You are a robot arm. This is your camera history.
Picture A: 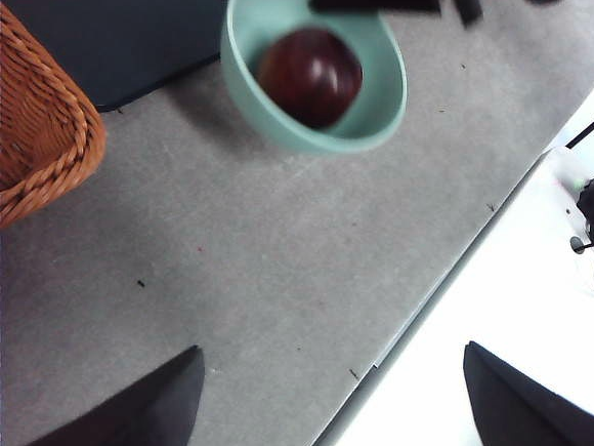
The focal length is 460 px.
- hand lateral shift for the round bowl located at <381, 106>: right by 32 millimetres
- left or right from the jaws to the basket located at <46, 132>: left
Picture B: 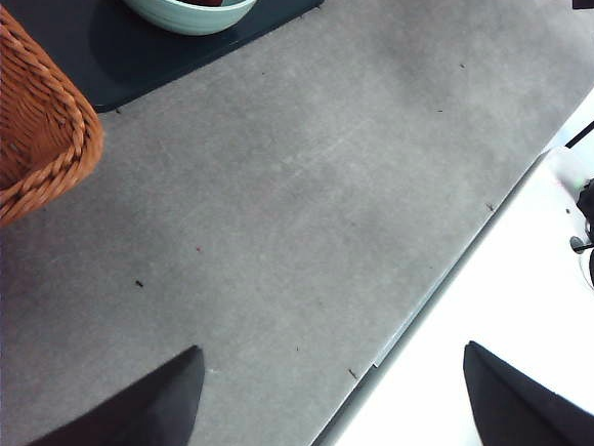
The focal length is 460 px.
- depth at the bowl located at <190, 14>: 313 millimetres
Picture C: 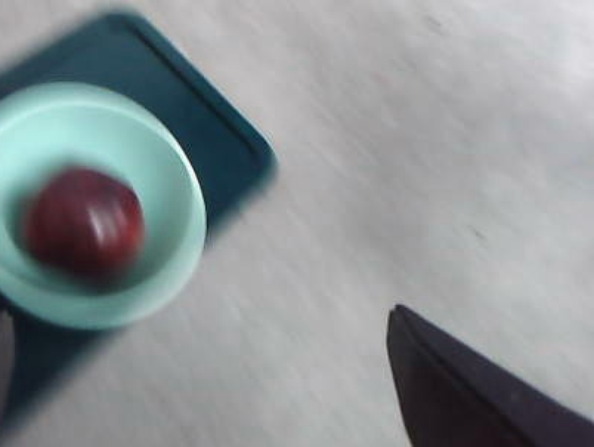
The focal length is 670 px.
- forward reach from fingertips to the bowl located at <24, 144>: 241 millimetres
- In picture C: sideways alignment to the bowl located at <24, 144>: left by 98 millimetres
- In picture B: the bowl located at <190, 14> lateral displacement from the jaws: left by 98 millimetres
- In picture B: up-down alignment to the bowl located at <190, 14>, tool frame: up by 106 millimetres
